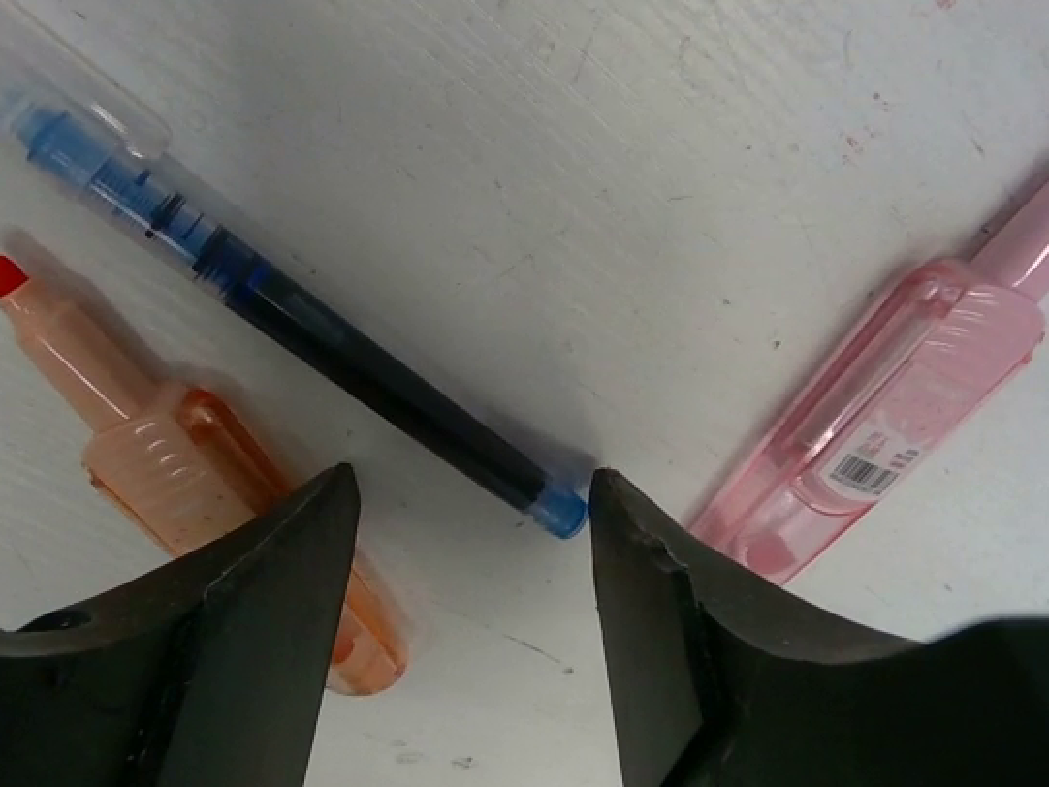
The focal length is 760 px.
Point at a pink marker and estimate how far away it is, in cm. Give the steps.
Position in the image: (890, 402)
Endpoints: (880, 296), (981, 404)
Size in pixels = √((981 - 880)² + (404 - 296)²) = 148 px
Real size ≈ 2.6 cm
Distance = focal length × real size / size in pixels = 760 × 2.6 / 148 = 13.4 cm
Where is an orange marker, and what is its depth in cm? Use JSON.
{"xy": [175, 450], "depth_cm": 12.9}
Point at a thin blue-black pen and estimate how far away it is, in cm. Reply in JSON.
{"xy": [289, 342], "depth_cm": 12.7}
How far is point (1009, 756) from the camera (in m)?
0.032
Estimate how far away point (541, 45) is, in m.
0.106
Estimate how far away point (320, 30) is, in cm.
10.3
